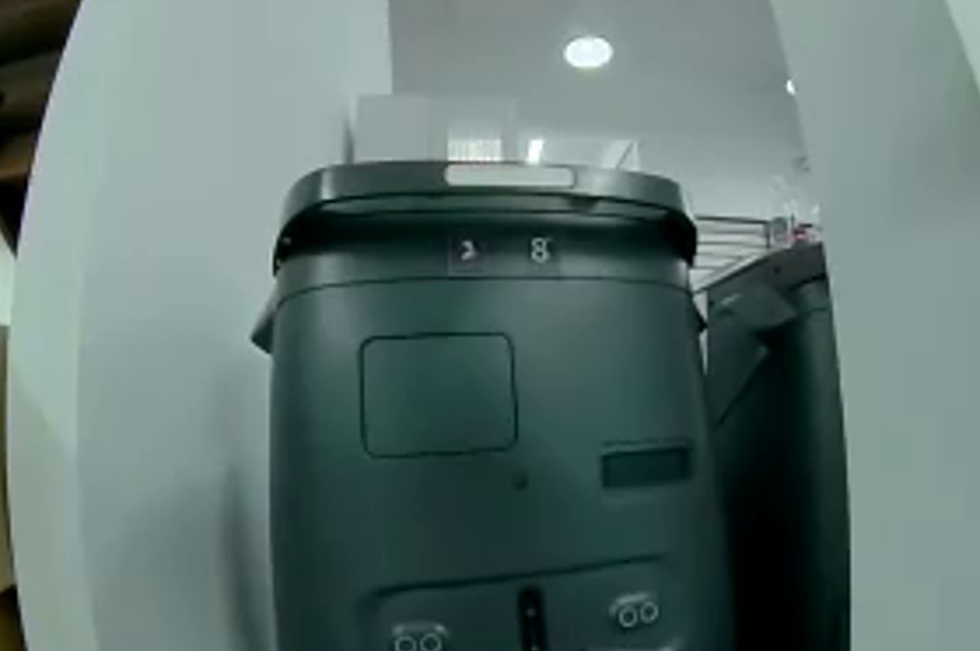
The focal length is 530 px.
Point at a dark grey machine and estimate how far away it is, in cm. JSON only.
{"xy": [477, 439], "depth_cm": 52.9}
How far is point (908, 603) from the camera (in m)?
0.452
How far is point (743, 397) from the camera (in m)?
0.913
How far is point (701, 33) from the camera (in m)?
4.967
